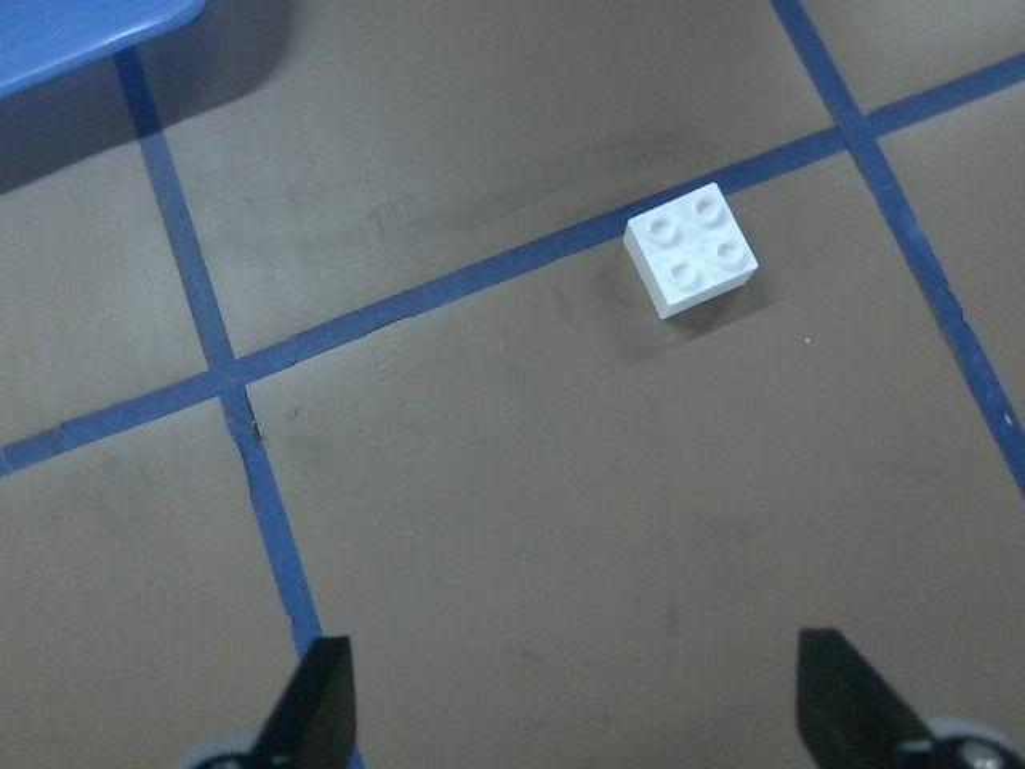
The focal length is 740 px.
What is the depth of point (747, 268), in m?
0.239
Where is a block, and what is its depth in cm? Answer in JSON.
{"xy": [689, 247], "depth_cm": 24.2}
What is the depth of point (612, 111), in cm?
27.2
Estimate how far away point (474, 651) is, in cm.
24.2
